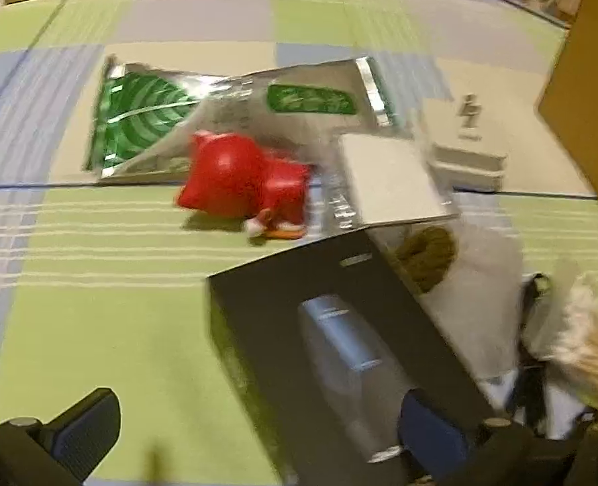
Along the viewing direction, how far away is the foil tea packet at 222,116? (Unit: centimetres) -> 28.0 cm
Along the viewing direction, how far away is the spot at pixel 485,433? (Unit: centimetres) -> 9.8 cm
Along the viewing direction, how far away is the spot at pixel 299,286? (Unit: centimetres) -> 19.6 cm
Along the viewing direction, how far away is the spot at pixel 379,347? (Unit: centimetres) -> 18.3 cm
Along the viewing direction, how far away is the spot at pixel 573,165? (Unit: centimetres) -> 36.1 cm
Along the viewing direction, how far away is the spot at pixel 188,334? (Unit: centimetres) -> 22.7 cm
Which one is closer up, the spot at pixel 189,483 or the spot at pixel 242,197? -> the spot at pixel 189,483
